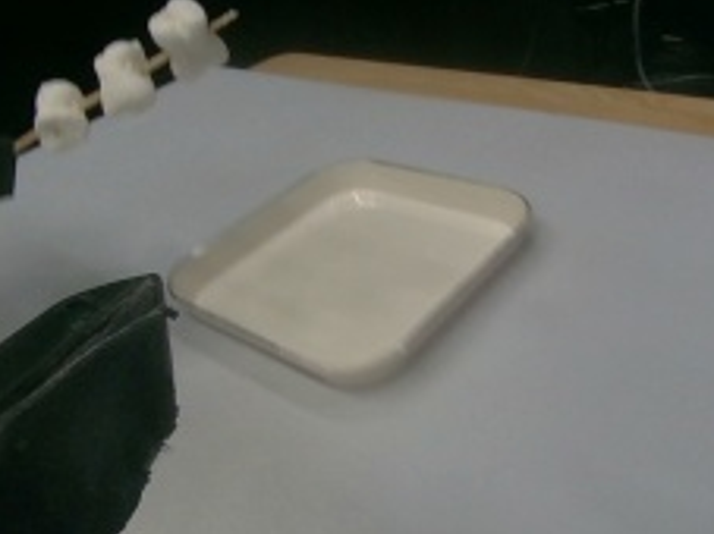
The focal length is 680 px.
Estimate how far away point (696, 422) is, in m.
0.25
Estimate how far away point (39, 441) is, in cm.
6.2
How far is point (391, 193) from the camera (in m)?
0.41
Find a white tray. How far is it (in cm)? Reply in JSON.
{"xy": [347, 268], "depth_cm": 35.9}
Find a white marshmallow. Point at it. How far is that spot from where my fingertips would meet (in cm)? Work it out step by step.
Where the fingertips would meet: at (486, 316), depth ≈ 11.2 cm
White marshmallow: at (61, 114), depth ≈ 25.3 cm
Forward = object depth - fingertip depth = 25.3 - 11.2 = 14.1 cm
Right of the fingertips ≈ -14.7 cm
Down from the fingertips ≈ -6.5 cm
Total distance = sqrt(forward^2 + right^2 + down^2) = sqrt(14.1^2 + (-14.7)^2 + (-6.5)^2) = 21.4 cm
